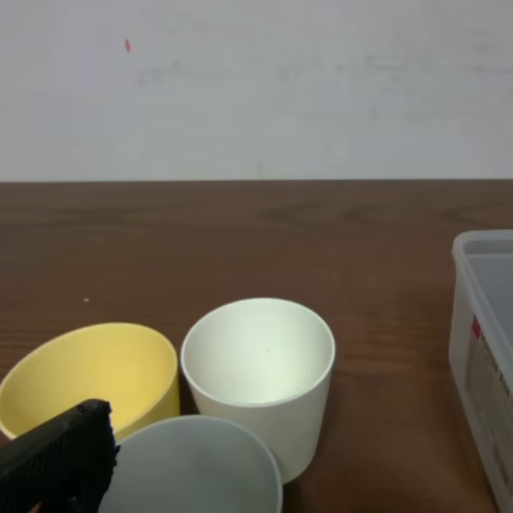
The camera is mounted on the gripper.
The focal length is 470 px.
Question: Do I correct left or right to get aligned with the white cup at (x=257, y=358)? Return JSON.
Answer: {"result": "left"}

Question: Which of these is nearer to the robot's fingertips: the yellow cup at (x=109, y=362) or the grey-green cup at (x=197, y=468)? Return JSON.
Answer: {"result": "grey-green cup"}

Question: How far is it, along the gripper's heading, from the fingertips to the white cup at (x=257, y=358), in inches? Return JSON.
Answer: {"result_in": 6.0}

